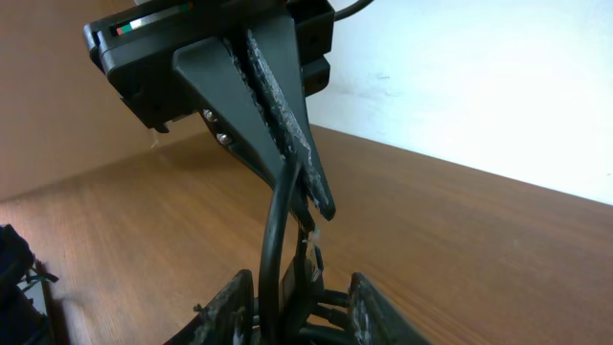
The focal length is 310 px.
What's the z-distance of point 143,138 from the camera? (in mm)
915 millimetres.
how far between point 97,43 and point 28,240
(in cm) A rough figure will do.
Estimated: 67 centimetres.
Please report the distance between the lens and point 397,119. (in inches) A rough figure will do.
Roughly 31 inches.
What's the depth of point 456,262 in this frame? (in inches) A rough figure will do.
It's 17 inches away.
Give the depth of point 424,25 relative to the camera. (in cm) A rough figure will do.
It's roughly 64 centimetres from the lens.
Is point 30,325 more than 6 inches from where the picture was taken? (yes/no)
yes
